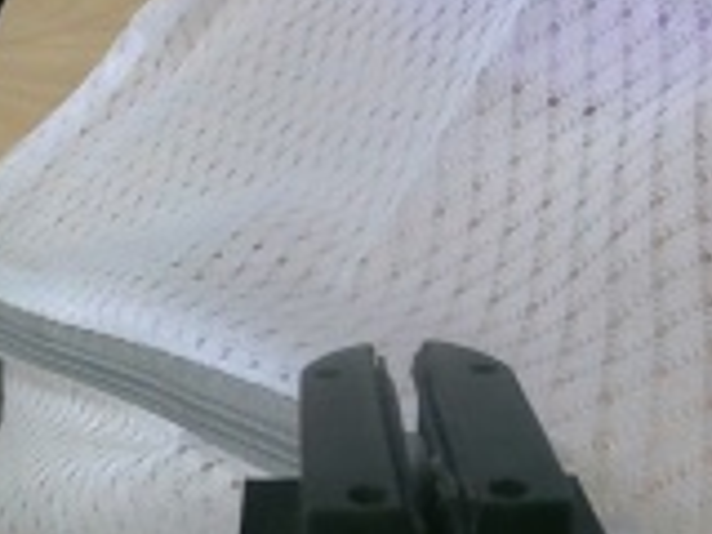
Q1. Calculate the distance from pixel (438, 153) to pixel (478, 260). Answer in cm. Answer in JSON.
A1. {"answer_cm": 3.0}

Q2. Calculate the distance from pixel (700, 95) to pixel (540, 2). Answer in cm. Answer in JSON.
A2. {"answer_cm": 4.0}

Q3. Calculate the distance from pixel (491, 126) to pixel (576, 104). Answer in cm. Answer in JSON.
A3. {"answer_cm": 1.8}

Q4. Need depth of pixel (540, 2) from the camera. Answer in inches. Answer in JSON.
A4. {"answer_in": 7.6}

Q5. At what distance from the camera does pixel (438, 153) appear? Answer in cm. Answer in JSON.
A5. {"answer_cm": 20.3}

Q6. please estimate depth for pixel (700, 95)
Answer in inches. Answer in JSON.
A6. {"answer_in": 6.7}

